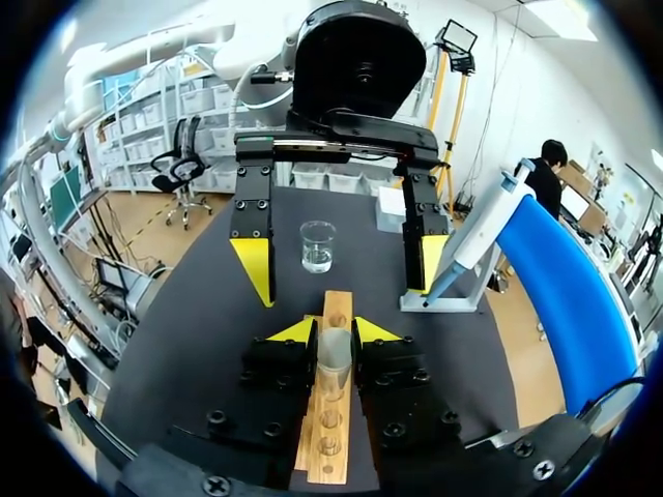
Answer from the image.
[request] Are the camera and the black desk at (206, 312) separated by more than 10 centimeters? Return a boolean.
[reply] True
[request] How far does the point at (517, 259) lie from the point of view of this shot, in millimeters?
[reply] 165 millimeters
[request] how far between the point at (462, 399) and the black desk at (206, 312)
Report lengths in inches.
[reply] 17.6 inches
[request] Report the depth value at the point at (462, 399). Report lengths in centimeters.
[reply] 22.7 centimeters
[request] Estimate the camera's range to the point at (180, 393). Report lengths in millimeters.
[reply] 199 millimeters
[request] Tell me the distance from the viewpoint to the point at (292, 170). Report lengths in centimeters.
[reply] 193.0 centimeters
